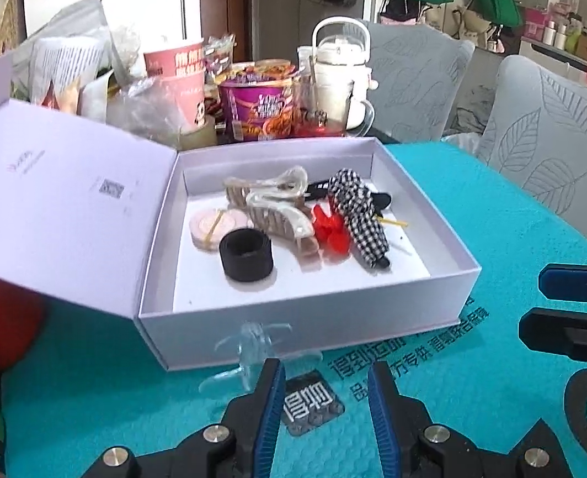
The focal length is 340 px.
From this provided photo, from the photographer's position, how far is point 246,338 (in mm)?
195

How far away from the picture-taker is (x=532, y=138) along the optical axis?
45.6 cm

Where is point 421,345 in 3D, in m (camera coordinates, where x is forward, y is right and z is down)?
(0.220, 0.091, 0.075)

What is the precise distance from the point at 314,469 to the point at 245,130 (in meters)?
0.455

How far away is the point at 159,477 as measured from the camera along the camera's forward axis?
0.062m

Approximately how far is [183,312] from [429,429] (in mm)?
144

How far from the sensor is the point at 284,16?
2747mm

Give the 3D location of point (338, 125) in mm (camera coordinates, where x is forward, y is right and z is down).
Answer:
(452, 60, -160)

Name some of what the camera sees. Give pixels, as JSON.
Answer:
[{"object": "clear clip", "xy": [250, 352]}]

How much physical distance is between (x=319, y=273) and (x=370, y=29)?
2.834 feet

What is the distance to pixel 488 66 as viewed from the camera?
1681mm

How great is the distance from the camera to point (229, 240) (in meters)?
0.271

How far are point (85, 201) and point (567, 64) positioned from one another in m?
1.757

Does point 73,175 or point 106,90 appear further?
point 106,90

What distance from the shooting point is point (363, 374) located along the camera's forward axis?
20.5cm

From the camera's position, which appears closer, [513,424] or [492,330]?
[513,424]

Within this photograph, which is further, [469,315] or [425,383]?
[469,315]

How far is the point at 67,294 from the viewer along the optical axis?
0.513 ft
